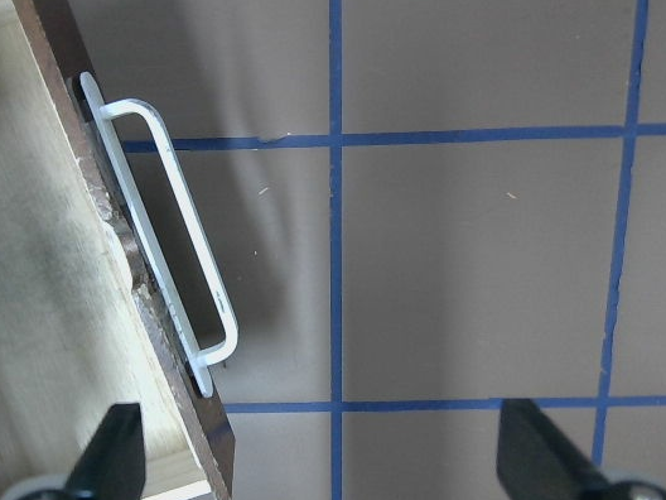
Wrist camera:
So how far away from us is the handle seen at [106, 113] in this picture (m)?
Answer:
Roughly 0.329 m from the viewpoint.
